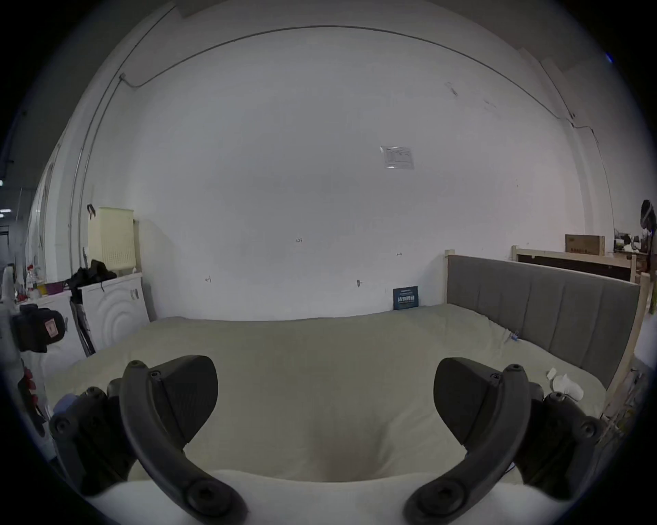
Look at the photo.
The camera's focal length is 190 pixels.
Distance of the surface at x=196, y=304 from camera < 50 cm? No.
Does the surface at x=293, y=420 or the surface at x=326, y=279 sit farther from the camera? surface at x=326, y=279
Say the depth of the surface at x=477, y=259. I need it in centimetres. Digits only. 81.8
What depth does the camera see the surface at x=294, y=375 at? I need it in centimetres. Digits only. 57.8
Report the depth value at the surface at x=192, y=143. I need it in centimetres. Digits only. 102.6
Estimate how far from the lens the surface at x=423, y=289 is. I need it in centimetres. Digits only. 119.2
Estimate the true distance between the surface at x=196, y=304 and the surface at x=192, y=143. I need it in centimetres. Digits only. 119.0
